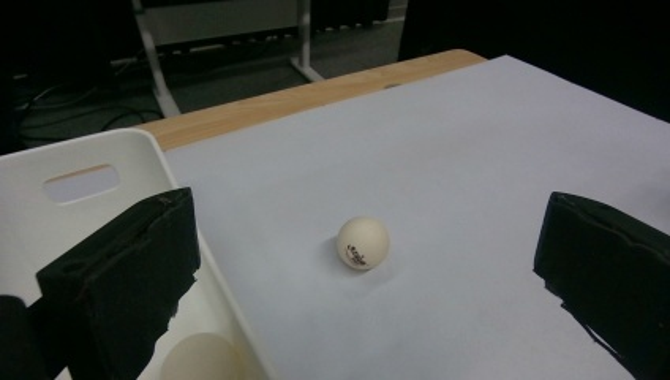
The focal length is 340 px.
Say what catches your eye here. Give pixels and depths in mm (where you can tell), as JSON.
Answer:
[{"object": "white bin", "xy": [95, 186]}, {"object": "white ball", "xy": [362, 243], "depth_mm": 246}]

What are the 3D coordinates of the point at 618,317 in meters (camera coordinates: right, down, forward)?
(0.052, 0.023, 0.063)

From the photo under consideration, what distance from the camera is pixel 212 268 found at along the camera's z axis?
0.500ft

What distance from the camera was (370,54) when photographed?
2.188 meters

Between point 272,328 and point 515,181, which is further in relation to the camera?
point 515,181

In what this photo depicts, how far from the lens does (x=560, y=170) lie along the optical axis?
38.4 cm

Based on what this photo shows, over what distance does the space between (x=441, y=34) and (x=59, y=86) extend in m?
1.801

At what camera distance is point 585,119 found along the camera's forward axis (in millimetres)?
470

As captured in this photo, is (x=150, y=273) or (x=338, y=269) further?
(x=338, y=269)

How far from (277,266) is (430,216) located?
5.79 inches

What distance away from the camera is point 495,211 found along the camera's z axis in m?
0.328

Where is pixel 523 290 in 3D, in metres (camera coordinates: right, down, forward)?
(0.147, 0.077, 0.265)

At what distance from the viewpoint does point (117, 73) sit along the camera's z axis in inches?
67.81

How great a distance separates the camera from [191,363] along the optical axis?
0.208 metres

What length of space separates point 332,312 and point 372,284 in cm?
3.8

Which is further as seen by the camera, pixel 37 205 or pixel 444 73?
pixel 444 73

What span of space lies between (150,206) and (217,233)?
22.2cm

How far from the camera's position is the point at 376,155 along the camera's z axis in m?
0.379
